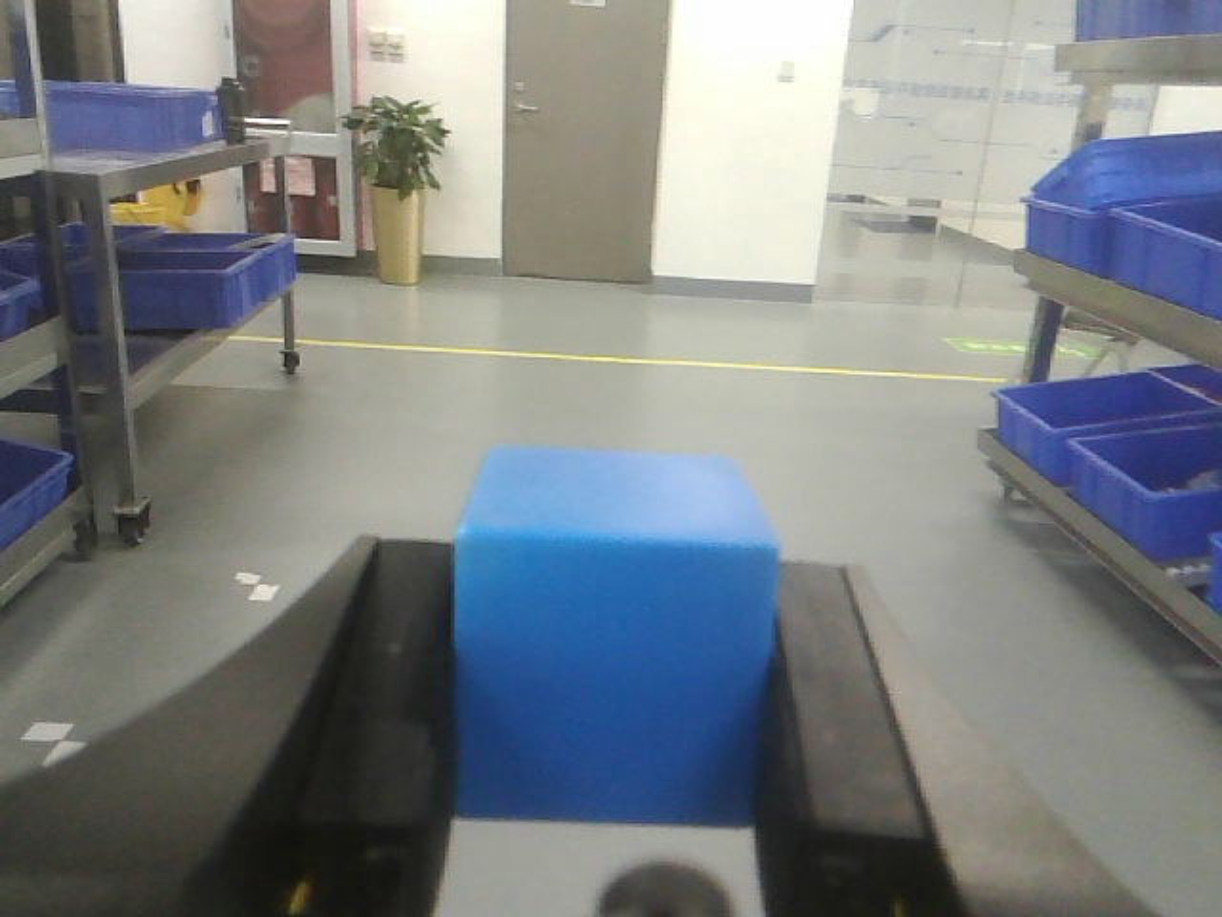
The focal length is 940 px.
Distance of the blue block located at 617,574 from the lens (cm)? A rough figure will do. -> approx. 9cm
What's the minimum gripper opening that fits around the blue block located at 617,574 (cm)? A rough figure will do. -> approx. 3cm
